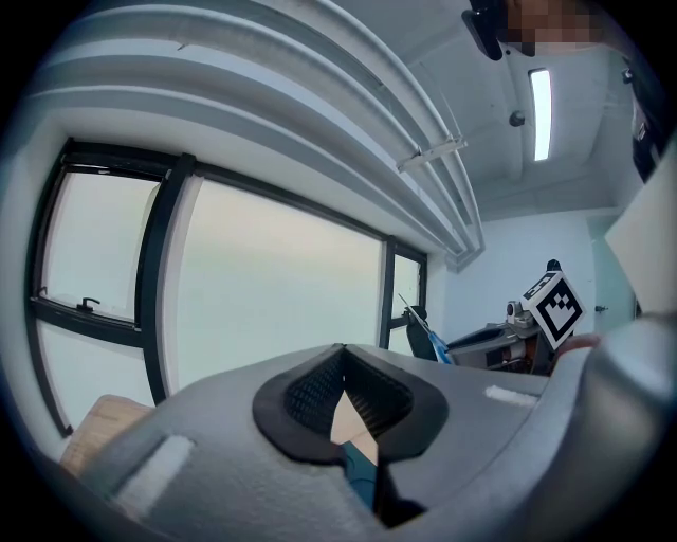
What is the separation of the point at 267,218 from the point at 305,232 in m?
0.269

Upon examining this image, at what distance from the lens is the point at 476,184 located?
2.283 meters

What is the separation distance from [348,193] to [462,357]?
931 millimetres

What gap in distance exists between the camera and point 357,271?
1.362 m

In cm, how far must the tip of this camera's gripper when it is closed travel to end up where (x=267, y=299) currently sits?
90.0

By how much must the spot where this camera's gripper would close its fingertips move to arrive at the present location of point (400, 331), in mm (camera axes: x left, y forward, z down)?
(-671, 1572, 670)

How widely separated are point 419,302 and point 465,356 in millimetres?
2133

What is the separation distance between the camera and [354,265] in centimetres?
135.0

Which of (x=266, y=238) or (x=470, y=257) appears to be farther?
(x=470, y=257)

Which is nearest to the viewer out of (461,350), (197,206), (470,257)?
(461,350)

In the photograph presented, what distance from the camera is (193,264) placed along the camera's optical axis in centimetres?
63.9

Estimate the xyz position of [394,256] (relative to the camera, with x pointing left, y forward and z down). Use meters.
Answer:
(-0.544, 1.575, -0.119)

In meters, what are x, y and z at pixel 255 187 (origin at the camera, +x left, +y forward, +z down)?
(0.490, 0.798, -0.464)

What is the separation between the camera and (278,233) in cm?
94.5

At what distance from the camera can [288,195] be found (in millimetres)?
922

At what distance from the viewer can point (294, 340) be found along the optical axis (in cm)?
97.8

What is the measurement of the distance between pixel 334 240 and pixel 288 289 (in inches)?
20.25

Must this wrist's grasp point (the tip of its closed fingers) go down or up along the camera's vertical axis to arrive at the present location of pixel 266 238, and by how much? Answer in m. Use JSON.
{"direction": "up", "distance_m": 0.231}

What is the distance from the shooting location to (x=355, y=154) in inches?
33.61

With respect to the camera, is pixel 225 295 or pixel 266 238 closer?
pixel 225 295

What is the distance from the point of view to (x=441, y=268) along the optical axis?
1977mm

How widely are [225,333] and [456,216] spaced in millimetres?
2099

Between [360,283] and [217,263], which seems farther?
[360,283]

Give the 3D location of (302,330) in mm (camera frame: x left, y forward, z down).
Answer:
(259, 1014, 420)

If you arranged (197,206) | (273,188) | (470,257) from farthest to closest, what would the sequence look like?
(470,257) → (273,188) → (197,206)

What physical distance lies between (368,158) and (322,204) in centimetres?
43.9

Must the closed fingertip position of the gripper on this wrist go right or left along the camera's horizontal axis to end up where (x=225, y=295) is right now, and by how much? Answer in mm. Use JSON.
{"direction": "left", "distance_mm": 621}
